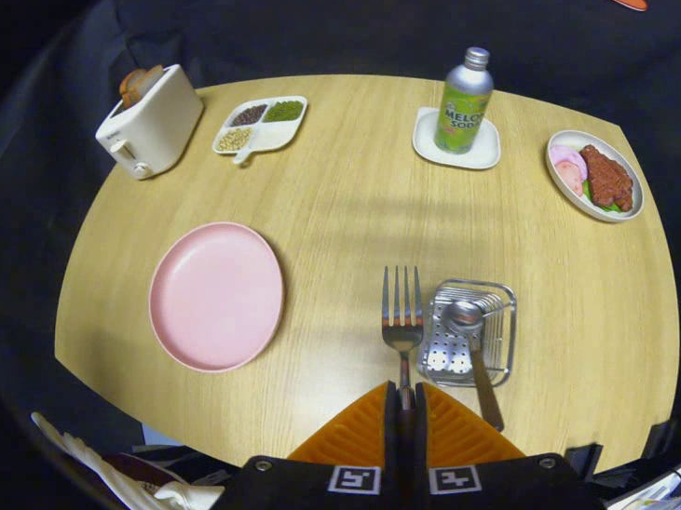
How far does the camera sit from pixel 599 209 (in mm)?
333

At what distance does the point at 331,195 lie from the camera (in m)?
0.411

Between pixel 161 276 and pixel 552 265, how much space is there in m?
0.518

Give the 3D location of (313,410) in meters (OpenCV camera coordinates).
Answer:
(-0.039, 0.194, 0.295)

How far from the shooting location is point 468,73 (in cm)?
27.3

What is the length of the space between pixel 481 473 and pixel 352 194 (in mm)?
389

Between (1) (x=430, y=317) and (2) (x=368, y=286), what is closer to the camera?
(1) (x=430, y=317)

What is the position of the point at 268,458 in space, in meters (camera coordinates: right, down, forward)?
(-0.026, 0.067, 0.069)

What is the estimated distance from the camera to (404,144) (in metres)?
0.435

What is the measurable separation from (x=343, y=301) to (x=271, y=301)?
0.277ft

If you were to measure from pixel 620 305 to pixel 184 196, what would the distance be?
2.223 ft

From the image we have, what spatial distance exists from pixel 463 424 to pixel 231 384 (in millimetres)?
305

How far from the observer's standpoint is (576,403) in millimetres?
237

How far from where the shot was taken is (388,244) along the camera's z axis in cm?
36.9

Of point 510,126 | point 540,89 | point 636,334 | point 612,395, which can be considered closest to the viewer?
point 612,395

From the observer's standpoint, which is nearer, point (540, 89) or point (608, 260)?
point (608, 260)

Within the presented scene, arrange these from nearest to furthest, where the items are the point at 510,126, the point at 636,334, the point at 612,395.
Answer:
1. the point at 612,395
2. the point at 636,334
3. the point at 510,126

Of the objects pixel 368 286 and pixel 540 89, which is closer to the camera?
pixel 368 286

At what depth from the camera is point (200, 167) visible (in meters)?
0.475

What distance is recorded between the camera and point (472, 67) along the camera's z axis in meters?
0.265

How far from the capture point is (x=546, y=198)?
360 mm

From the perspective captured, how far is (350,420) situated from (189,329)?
0.318 metres

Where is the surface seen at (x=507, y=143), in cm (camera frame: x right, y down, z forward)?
(26.1, -21.4, 41.3)
